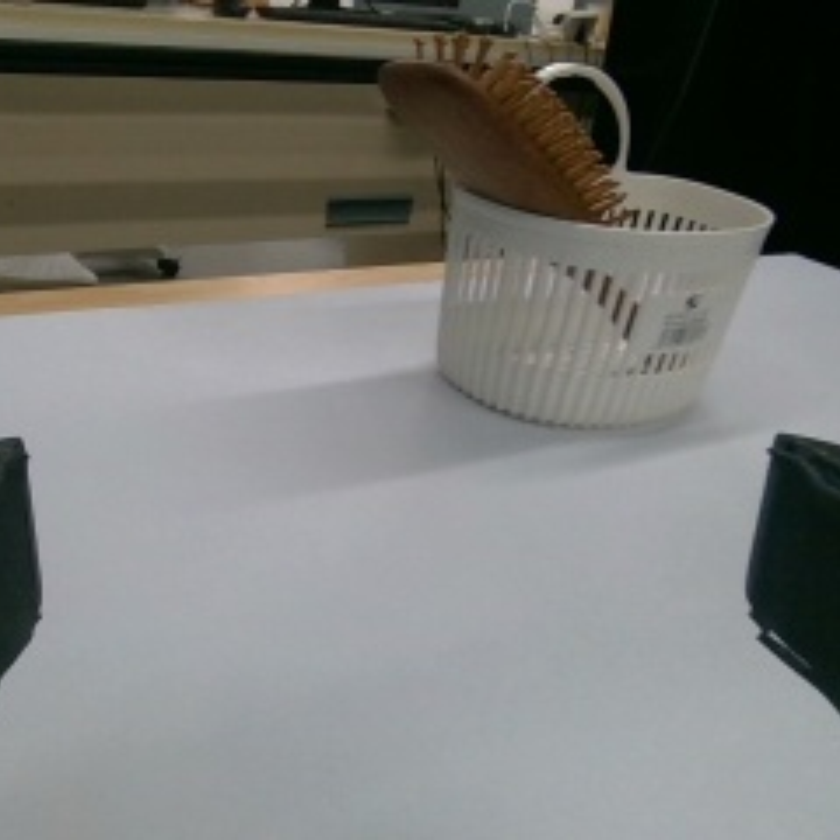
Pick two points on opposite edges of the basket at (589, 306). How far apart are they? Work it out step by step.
Physical size: about 14.3 cm
Opposite edges: (452, 196), (726, 321)
Apparent size = sqrt((726 - 452)^2 + (321 - 196)^2) = 301 px
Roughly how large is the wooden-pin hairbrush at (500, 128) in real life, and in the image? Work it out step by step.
Physical size: about 9.1 cm
Opposite edges: (436, 57), (581, 219)
Apparent size = sqrt((581 - 436)^2 + (219 - 57)^2) = 217 px
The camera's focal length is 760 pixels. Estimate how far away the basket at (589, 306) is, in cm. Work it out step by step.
Distance from the camera = focal length * physical size / apparent size = 760 * 14.3 / 301 = 36.1 cm
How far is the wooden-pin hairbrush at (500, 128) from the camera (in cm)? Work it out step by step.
Distance from the camera = focal length * physical size / apparent size = 760 * 9.1 / 217 = 31.9 cm
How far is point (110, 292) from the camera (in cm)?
54.7
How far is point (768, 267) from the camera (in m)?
0.658
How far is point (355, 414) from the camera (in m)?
0.373
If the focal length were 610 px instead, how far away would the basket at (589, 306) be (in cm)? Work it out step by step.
Distance from the camera = focal length * physical size / apparent size = 610 * 14.3 / 301 = 29.0 cm
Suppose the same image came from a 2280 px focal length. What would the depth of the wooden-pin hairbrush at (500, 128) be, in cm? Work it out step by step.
Distance from the camera = focal length * physical size / apparent size = 2280 * 9.1 / 217 = 95.6 cm
